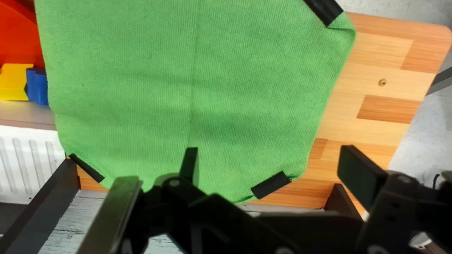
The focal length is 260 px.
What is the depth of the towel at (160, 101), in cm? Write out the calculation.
Real size ≈ 30.8 cm
Edge pixels: (48, 101), (327, 101)
Apparent size = 327 - 48 = 279 px
Distance from the camera = focal length × real size / apparent size = 260 × 30.8 / 279 = 28.7 cm
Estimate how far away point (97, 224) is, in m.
0.09
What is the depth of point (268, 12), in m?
0.25
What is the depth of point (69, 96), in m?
0.28
